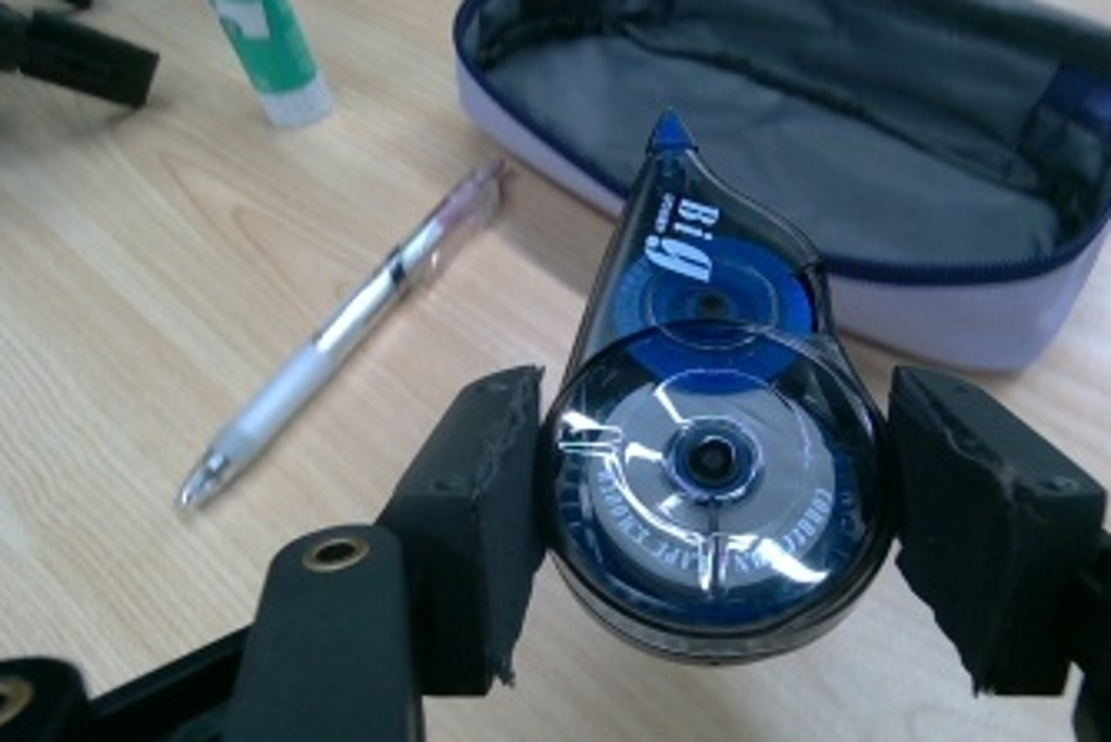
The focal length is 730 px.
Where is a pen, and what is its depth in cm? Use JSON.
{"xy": [417, 261], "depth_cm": 22.9}
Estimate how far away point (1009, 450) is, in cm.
7.4
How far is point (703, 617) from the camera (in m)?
0.08
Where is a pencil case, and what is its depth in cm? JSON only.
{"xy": [926, 114], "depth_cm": 25.6}
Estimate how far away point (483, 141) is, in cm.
27.4
